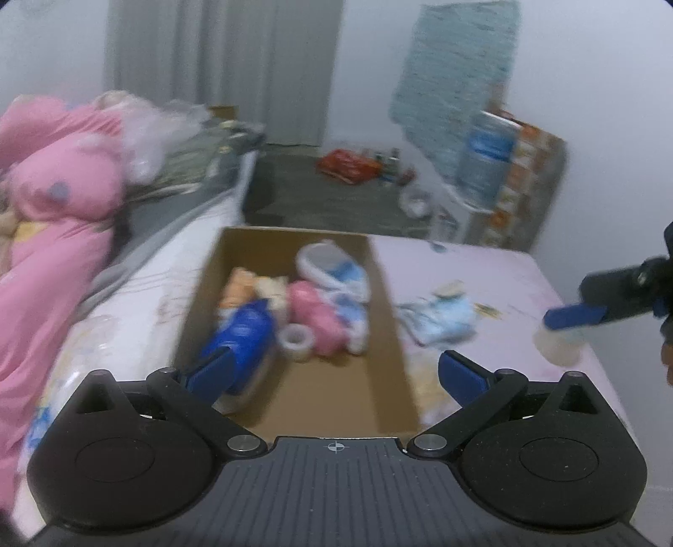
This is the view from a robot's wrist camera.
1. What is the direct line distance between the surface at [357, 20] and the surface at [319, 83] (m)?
Close to 0.680 metres.
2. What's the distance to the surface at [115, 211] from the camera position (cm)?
It's roughly 48.0 centimetres from the lens.
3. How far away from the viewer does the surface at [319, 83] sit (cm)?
The camera is 238.8 centimetres from the surface at [319, 83].
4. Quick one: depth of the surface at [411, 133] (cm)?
212.0 centimetres, roughly.
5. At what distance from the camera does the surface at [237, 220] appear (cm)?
The depth is 62.2 centimetres.
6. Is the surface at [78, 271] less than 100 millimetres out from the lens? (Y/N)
N
